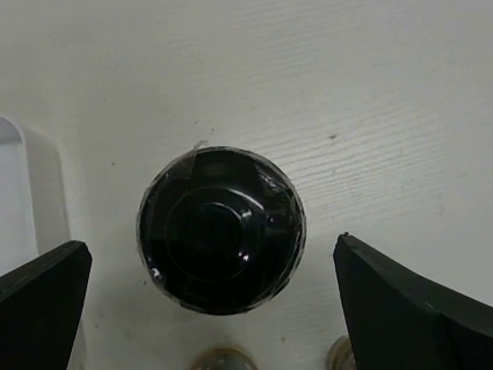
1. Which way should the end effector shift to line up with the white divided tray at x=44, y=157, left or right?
Left.
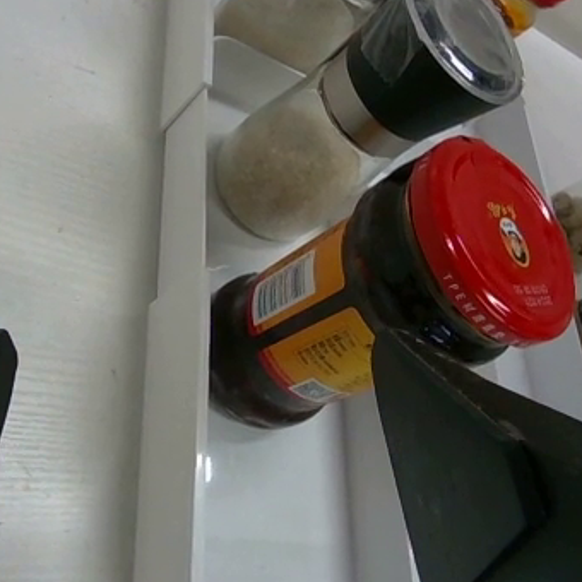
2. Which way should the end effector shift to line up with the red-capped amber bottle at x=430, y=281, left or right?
Right.
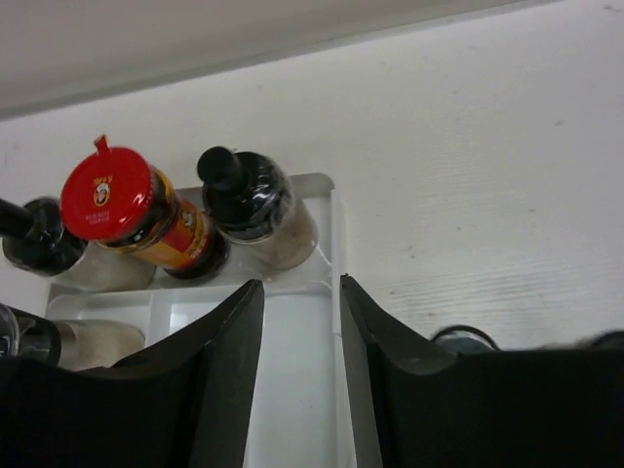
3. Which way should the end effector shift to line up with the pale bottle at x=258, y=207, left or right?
Left.
